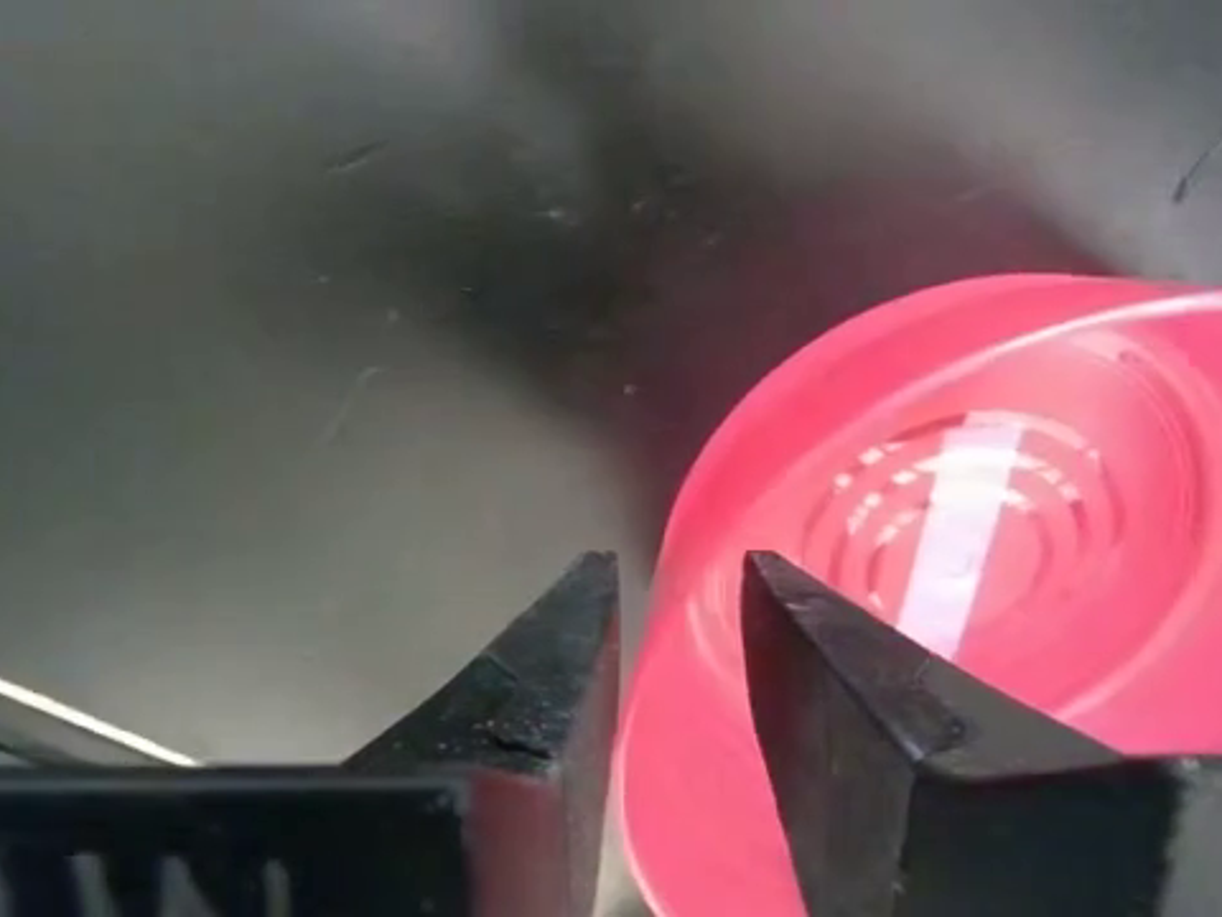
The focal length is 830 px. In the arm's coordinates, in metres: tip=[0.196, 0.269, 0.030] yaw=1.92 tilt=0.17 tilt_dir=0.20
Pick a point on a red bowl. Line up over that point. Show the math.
Red bowl: at (1095, 469)
Going straight down, the gripper lands at: (692, 500)
Offset right in the image ~ 0.059 m
Offset up in the image ~ 0.008 m
Image right, in the arm's axes = (cos(yaw), sin(yaw)) = (cos(1.92), sin(1.92)) = (-0.342, 0.940)
Image up, in the arm's axes = (-sin(yaw), cos(yaw)) = (-0.940, -0.342)
Move = offset right * image right + offset up * image up = 0.059 * (-0.342, 0.940) + 0.008 * (-0.940, -0.342) = (-0.028, 0.053) m
Goal = tip + move = (0.196, 0.269) + (-0.028, 0.053) = (0.168, 0.322) m
Distance to move = sqrt((-0.028)**2 + 0.053**2) = 0.060 m
Already lined up (within 0.02 m)? 0.060 >= 0.02, so no
